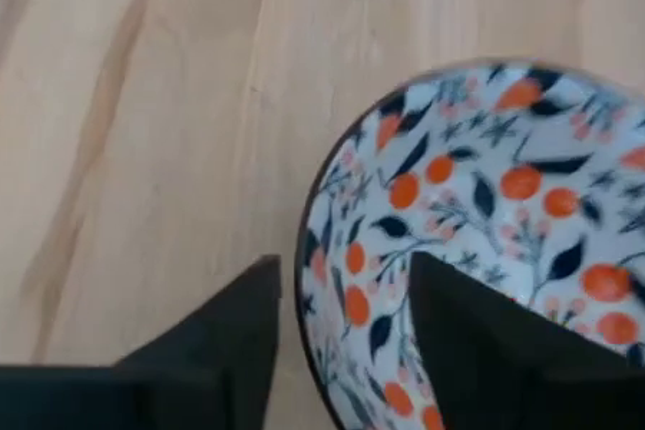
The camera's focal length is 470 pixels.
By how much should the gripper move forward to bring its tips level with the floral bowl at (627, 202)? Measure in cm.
3.3 centimetres.

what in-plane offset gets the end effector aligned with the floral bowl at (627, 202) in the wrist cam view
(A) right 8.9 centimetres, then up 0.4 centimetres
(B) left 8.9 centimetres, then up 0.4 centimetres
A

